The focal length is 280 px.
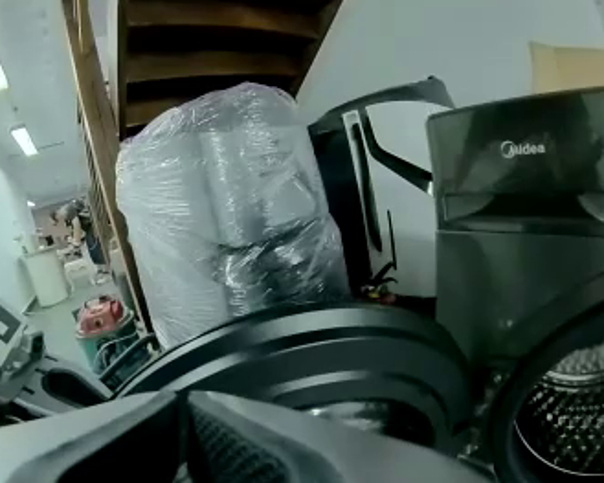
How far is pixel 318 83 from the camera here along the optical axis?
1728 millimetres

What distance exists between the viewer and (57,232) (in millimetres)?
2639

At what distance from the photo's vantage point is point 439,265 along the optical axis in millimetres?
362

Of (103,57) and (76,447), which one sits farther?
(103,57)

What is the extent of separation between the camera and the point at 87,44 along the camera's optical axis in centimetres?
98.7

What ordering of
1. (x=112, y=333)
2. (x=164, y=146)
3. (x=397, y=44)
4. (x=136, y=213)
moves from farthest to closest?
(x=397, y=44) > (x=112, y=333) > (x=136, y=213) > (x=164, y=146)

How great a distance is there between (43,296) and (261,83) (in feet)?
11.026

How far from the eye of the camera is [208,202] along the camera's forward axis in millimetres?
655

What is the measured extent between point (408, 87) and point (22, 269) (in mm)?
4089

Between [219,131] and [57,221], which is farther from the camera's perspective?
[57,221]

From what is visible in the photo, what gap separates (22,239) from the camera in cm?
232.5

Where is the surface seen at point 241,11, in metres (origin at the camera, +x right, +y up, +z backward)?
(-0.205, 1.146, -1.167)

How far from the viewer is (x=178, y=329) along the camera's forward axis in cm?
75.5

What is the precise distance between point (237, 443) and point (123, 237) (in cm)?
143.8

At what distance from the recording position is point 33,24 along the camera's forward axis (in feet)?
3.592

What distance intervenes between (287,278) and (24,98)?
11.054 feet

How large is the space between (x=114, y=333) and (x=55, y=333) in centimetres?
152.1

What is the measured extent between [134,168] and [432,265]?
110.5cm

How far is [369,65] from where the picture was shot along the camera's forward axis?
1.464m

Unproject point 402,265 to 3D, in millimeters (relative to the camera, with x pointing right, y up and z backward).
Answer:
(405, -91, -1167)

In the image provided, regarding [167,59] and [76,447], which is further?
[167,59]

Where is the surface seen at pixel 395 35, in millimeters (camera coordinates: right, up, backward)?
(544, 1014, -1315)

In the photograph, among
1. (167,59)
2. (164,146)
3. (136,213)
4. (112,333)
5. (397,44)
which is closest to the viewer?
(164,146)
